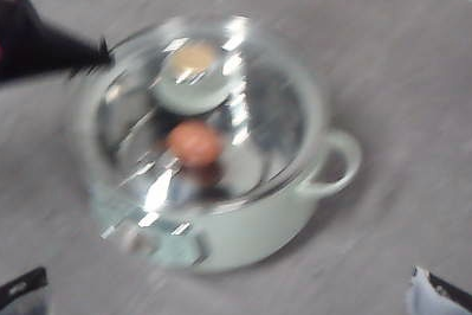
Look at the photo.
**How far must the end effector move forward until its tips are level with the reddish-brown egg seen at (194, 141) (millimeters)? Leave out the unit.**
391

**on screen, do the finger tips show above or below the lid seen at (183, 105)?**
Below

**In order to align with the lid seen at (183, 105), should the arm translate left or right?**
left

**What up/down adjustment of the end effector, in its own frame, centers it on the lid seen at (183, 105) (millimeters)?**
36 down

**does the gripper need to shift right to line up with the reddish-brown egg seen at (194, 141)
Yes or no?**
No

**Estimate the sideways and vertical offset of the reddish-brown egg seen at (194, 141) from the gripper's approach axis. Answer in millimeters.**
36 to the left; 85 down

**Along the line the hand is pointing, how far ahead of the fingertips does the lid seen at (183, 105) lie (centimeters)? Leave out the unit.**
33.9

